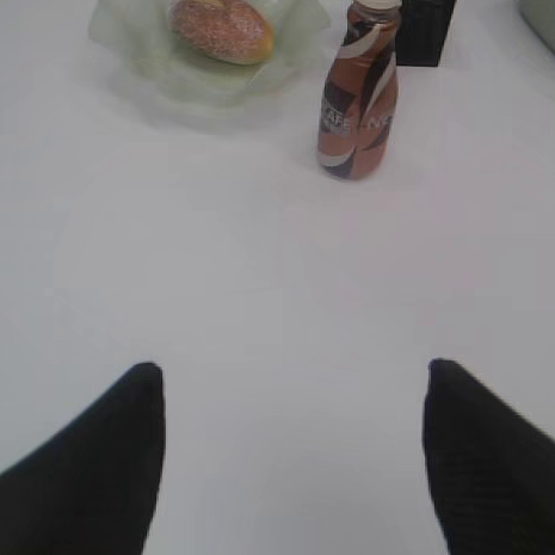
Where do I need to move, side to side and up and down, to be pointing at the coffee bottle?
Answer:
51 millimetres to the right, 31 millimetres up.
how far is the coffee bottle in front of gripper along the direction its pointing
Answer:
338 millimetres.
